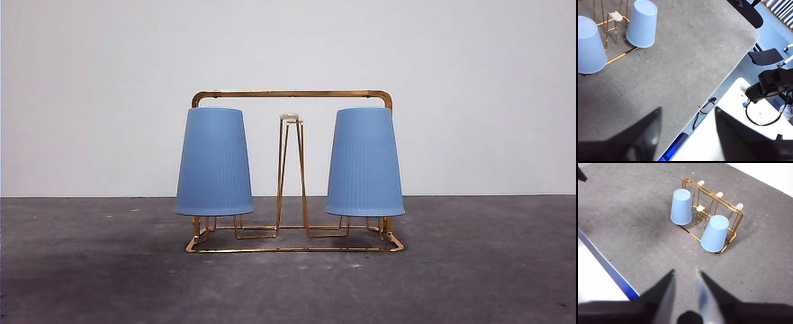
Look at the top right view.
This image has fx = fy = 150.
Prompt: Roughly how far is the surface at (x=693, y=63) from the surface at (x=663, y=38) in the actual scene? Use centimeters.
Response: Close to 14.5 cm.

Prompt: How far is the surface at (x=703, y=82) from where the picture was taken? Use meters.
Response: It's roughly 0.537 m from the lens.

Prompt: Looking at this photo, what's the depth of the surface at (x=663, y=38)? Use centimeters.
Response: Around 55.9 cm.

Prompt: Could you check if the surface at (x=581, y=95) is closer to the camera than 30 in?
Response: Yes.

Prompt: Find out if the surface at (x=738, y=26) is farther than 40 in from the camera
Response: No.

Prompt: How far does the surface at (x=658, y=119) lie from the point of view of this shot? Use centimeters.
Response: The surface at (x=658, y=119) sits about 12.0 cm away.

